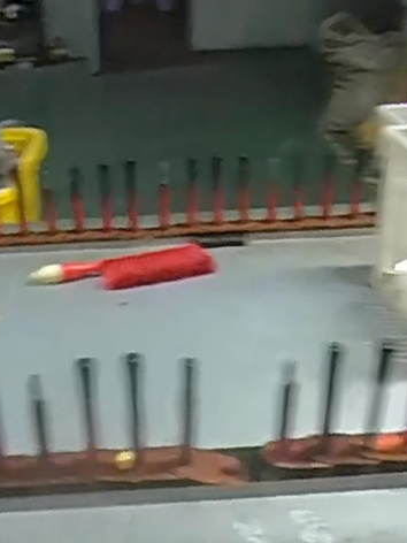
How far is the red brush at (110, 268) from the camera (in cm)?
127.2
